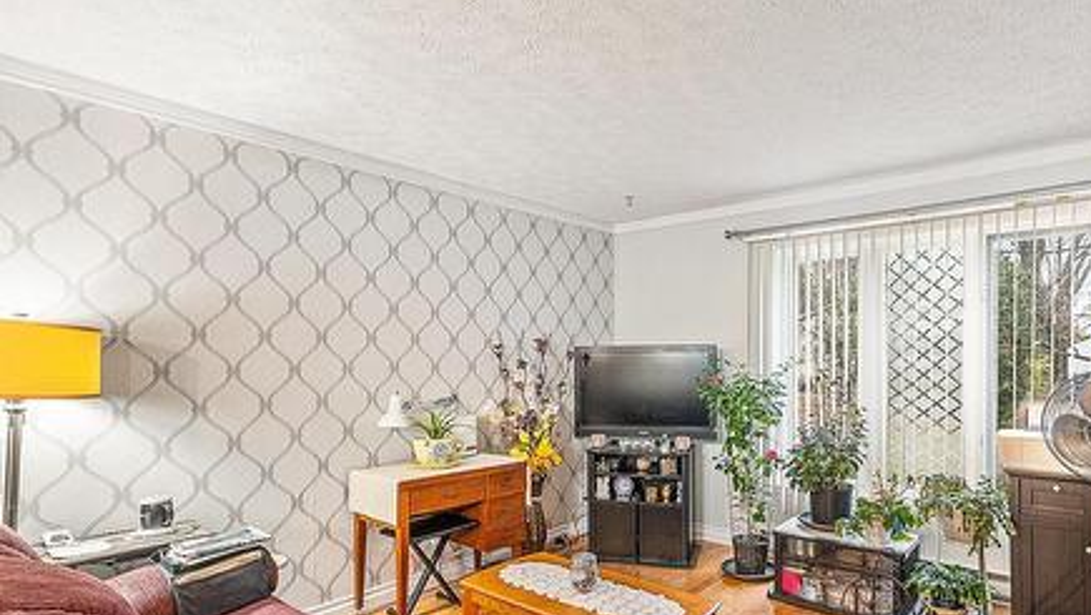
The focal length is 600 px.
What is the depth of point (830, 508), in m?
3.30
